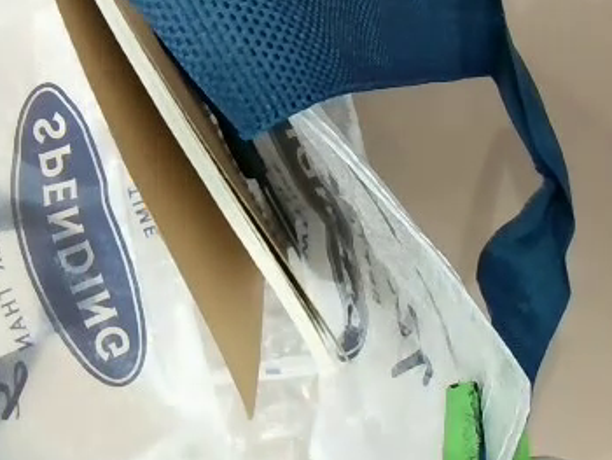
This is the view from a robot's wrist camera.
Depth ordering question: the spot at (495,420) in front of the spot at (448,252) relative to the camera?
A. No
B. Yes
B
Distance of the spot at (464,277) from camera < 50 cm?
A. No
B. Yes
B
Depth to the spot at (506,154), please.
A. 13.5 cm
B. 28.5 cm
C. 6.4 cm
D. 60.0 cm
B
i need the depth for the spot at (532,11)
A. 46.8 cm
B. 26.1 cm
B
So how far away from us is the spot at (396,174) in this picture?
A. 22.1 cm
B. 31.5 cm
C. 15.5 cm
B
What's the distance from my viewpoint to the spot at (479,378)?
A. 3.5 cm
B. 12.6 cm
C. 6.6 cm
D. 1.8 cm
B
